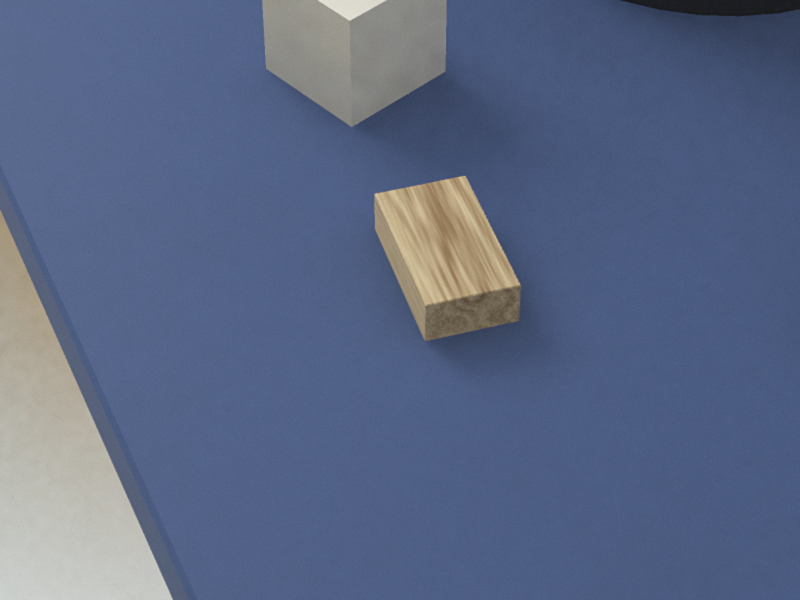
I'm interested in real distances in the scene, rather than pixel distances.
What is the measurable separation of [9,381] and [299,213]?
124.1 cm

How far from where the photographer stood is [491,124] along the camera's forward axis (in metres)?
0.845

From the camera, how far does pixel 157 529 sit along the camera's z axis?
0.697 m

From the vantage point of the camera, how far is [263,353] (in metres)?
0.753

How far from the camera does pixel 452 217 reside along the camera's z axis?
30.61 inches

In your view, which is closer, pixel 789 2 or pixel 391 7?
pixel 391 7

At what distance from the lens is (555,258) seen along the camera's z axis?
78.8 centimetres

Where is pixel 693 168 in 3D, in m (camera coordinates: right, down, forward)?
(0.114, -0.051, 0.825)

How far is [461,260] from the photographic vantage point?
0.761 metres

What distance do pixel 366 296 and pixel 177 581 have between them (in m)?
0.139

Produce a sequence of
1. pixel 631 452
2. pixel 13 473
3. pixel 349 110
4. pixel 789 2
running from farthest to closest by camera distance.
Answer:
pixel 13 473 > pixel 789 2 > pixel 349 110 > pixel 631 452

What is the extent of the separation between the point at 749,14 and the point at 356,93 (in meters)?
0.180

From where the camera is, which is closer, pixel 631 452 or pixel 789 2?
pixel 631 452

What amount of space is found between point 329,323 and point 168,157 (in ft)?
0.370

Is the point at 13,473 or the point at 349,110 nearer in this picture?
the point at 349,110

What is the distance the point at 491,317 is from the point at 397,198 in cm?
6.1

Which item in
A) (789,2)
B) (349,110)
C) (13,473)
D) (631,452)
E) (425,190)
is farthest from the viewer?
(13,473)

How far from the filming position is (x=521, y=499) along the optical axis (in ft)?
2.309

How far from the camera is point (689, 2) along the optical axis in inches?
35.18

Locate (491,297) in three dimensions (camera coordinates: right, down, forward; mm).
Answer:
(32, -1, 751)

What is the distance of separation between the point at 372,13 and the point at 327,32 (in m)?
0.020

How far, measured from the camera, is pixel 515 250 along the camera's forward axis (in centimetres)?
79.1

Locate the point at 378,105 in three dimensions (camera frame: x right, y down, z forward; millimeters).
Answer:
(-9, -78, 849)
